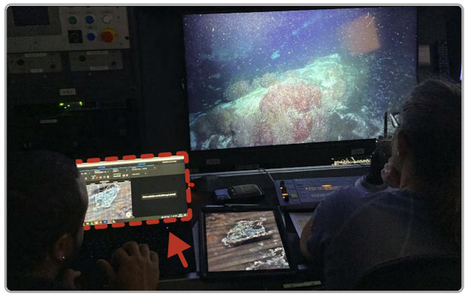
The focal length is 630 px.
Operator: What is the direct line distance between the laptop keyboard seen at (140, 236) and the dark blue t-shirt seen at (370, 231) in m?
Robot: 0.6
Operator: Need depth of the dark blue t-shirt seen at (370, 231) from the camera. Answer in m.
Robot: 1.6
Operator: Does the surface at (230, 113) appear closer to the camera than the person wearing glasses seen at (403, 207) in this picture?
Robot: No
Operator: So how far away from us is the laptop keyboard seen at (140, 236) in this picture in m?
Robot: 1.8
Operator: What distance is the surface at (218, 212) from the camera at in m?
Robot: 1.9
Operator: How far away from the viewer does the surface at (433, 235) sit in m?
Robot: 1.5
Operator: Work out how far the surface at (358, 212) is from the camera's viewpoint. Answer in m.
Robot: 1.6
